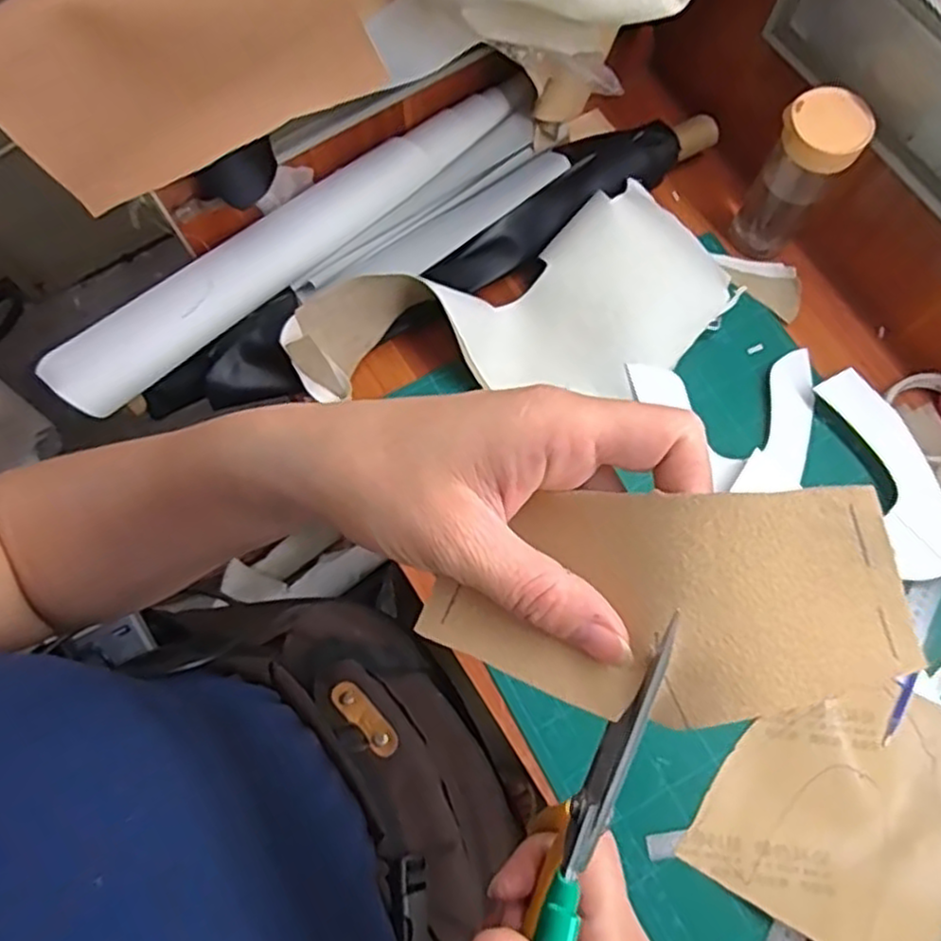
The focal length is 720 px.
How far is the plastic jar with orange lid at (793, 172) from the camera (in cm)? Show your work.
Edges: (855, 94), (732, 242)
True size ≈ 19.5 cm
Size in pixels = √((855 - 732)² + (242 - 94)²) = 192 px
Depth = focal length × true size / size in pixels = 720 × 19.5 / 192 = 73.1 cm
